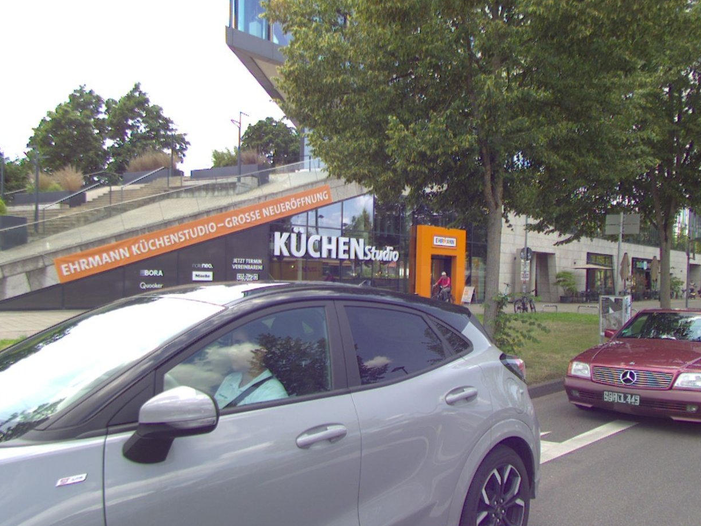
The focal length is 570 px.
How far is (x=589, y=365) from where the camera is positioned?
23.4ft

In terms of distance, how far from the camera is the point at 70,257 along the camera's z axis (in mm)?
18295

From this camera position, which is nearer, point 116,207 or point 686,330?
point 686,330

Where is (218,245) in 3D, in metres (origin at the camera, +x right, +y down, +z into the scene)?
(-5.14, -0.62, 21.94)

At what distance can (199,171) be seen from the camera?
90.9 feet

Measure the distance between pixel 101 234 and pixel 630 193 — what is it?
57.6 feet

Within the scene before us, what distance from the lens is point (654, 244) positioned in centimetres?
5574

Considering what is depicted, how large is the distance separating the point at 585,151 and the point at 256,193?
1462 cm

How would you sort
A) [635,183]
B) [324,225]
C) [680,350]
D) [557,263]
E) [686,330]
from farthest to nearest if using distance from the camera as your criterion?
[557,263]
[324,225]
[635,183]
[686,330]
[680,350]

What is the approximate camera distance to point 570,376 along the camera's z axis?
7.10 metres

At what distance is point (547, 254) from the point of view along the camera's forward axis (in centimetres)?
4290

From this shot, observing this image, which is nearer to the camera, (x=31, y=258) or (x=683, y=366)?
(x=683, y=366)

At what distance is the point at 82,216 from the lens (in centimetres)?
2231

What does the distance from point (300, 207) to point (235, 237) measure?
3451mm

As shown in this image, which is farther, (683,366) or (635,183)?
(635,183)

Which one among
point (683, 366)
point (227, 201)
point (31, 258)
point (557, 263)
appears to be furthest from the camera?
point (557, 263)

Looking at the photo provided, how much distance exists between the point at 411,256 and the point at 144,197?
13515mm

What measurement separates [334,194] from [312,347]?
72.8ft

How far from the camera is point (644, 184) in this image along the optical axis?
59.5 ft

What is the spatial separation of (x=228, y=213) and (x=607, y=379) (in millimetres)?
17623

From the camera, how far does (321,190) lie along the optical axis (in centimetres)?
2531

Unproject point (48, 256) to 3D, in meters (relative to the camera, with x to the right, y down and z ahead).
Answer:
(-9.65, -0.19, 17.87)

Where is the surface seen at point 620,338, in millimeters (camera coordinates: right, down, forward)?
(3639, 990, 7898)
